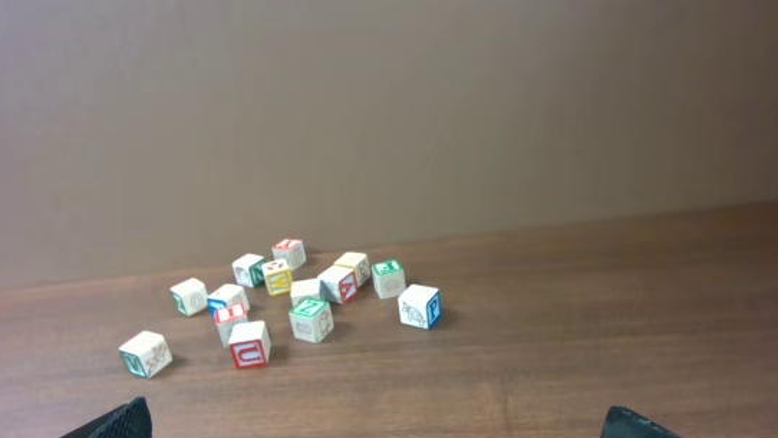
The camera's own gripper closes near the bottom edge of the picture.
How much space is there between your fingertips and the pale wooden cube at (145, 352) in centimeters? Answer: approximately 40.4 cm
